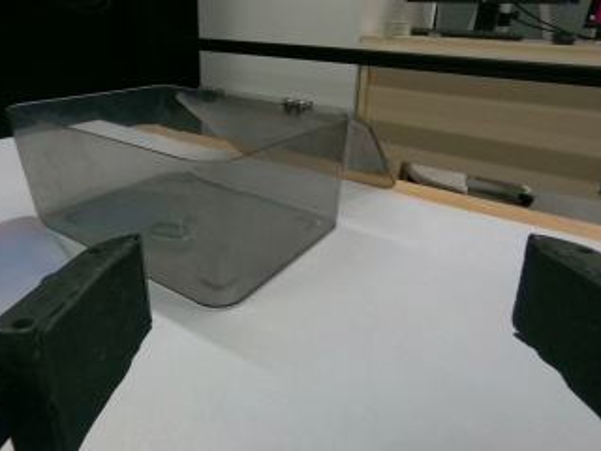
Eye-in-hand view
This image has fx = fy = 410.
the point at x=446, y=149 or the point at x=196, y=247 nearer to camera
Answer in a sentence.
The point at x=446, y=149 and the point at x=196, y=247 differ in depth, and the closer of them is the point at x=196, y=247.
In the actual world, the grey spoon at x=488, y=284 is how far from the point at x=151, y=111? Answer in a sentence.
There isn't a grey spoon in this view.
